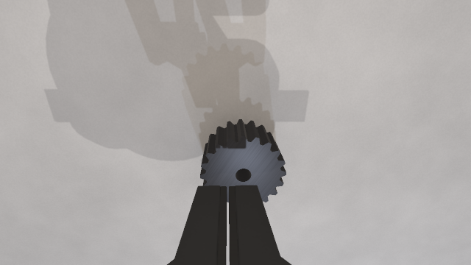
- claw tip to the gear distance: 2.6 cm
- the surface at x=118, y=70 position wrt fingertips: 5.4 cm to the left; 4.3 cm up; 4.5 cm forward
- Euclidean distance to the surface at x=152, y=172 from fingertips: 6.8 cm
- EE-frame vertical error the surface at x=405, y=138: 0.3 cm up
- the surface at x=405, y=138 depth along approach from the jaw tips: 4.7 cm
